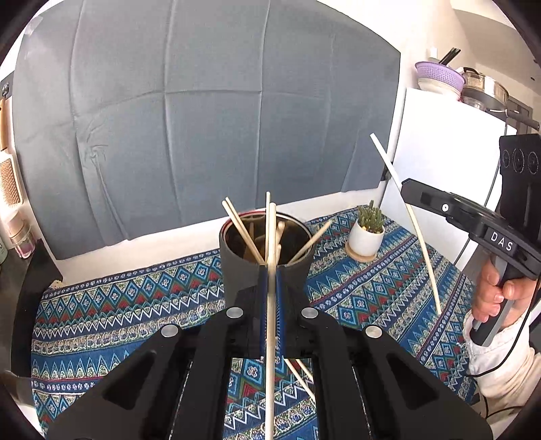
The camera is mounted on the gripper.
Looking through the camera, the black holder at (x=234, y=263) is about 196 mm away.
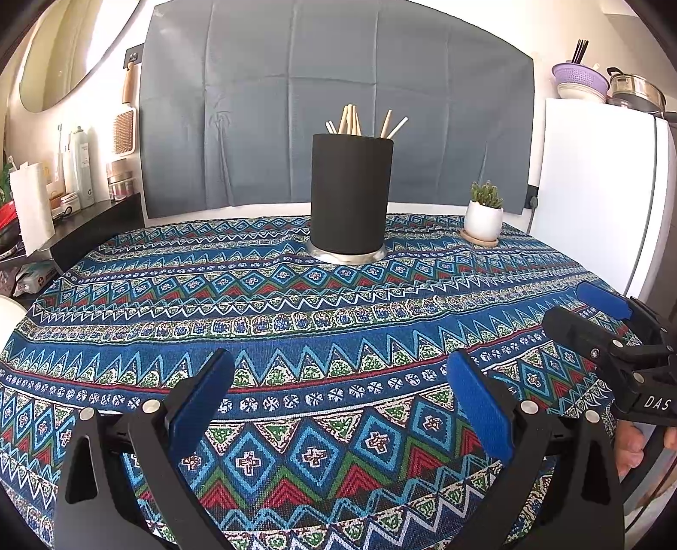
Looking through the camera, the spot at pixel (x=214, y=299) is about 254 mm away.
